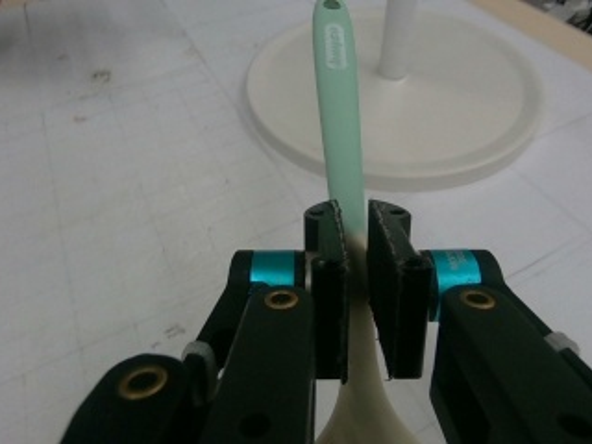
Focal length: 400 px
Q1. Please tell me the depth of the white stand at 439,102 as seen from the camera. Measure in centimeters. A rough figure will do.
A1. About 26 centimeters.

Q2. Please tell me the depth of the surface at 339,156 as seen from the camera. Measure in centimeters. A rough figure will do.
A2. About 12 centimeters.

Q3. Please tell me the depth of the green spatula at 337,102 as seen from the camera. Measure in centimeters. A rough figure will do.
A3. About 12 centimeters.

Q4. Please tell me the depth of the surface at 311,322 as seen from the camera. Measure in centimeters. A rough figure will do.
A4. About 6 centimeters.

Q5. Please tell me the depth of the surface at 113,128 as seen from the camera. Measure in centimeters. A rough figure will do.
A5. About 28 centimeters.

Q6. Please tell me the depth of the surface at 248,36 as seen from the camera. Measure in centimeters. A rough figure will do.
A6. About 35 centimeters.

